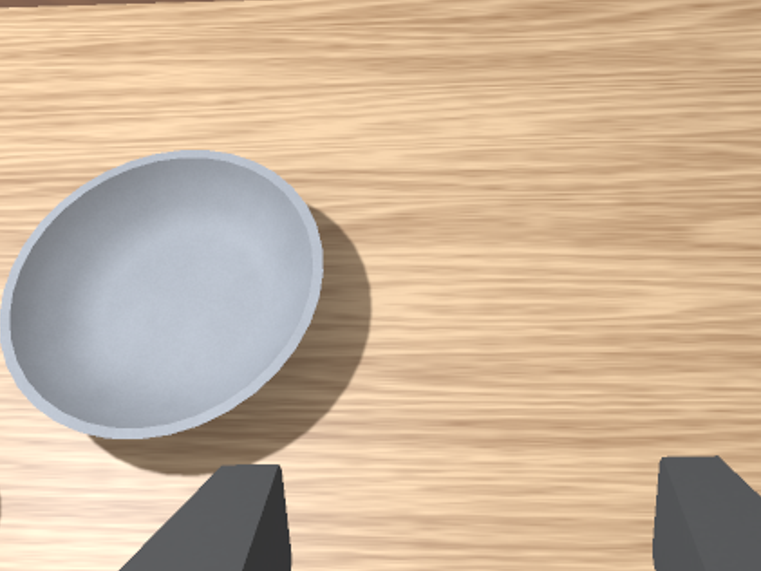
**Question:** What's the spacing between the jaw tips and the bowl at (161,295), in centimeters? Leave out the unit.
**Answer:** 18.1

